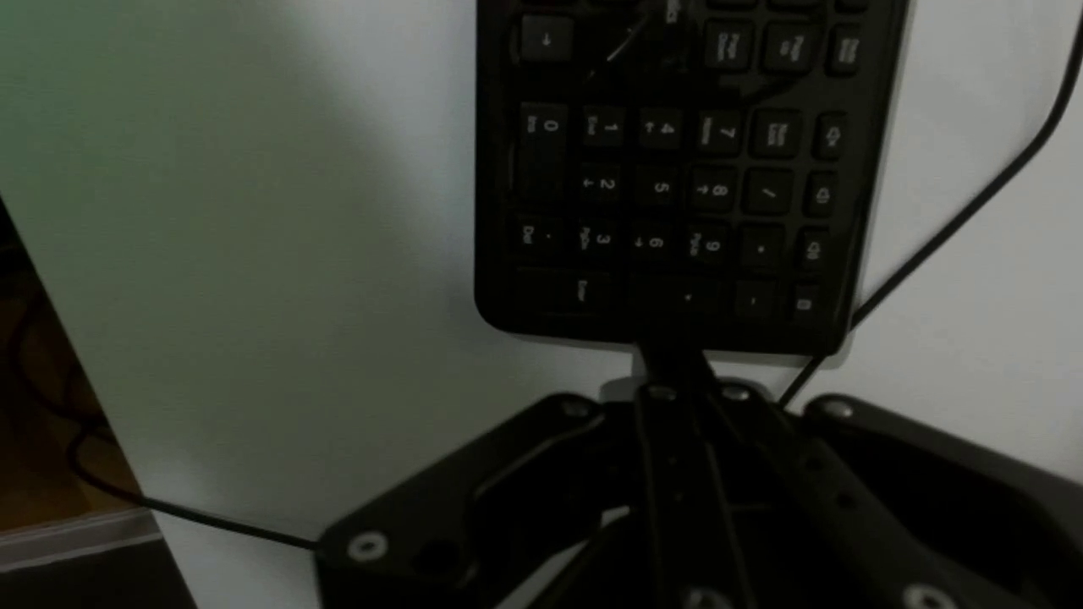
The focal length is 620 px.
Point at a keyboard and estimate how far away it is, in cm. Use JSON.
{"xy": [682, 115], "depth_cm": 20.4}
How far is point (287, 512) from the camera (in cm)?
27.2
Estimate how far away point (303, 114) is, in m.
0.224
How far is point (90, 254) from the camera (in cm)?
24.0
